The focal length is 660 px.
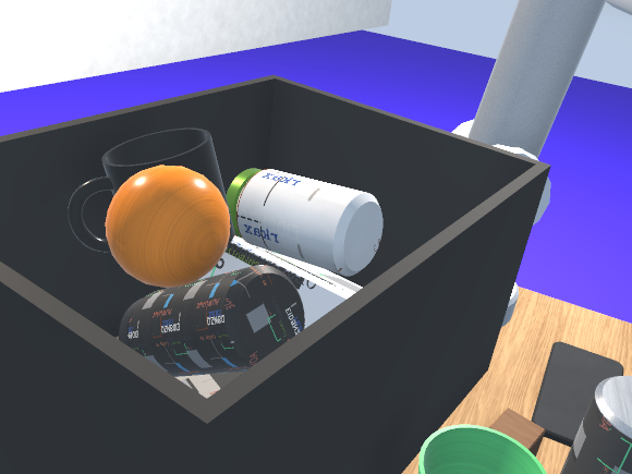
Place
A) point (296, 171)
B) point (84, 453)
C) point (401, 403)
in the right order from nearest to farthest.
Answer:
point (84, 453) → point (401, 403) → point (296, 171)

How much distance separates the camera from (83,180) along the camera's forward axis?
52.7 centimetres

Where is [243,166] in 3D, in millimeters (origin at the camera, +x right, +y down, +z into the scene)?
(-76, -74, 688)

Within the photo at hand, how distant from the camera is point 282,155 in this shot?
70.4 centimetres

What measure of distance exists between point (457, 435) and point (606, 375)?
0.897 ft

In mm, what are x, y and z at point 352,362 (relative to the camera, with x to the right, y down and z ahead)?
(19, 66, 347)

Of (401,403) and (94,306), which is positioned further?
(94,306)

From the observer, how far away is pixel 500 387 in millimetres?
628

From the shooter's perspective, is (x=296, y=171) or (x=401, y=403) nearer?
(x=401, y=403)

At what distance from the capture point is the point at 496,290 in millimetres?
551

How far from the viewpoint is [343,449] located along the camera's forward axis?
387 mm

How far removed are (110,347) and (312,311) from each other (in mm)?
238

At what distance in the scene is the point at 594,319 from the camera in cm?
75.1

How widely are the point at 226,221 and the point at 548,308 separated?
0.48m

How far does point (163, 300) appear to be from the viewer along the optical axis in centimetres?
43.9

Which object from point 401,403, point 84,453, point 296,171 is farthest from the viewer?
point 296,171

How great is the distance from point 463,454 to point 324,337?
0.699 feet

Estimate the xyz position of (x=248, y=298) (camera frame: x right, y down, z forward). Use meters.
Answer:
(-0.039, 0.036, 0.387)

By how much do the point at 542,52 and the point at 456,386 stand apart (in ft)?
1.00

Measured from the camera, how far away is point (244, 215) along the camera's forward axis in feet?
1.86

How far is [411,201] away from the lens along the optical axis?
62.6cm

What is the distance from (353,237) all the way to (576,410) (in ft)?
0.89
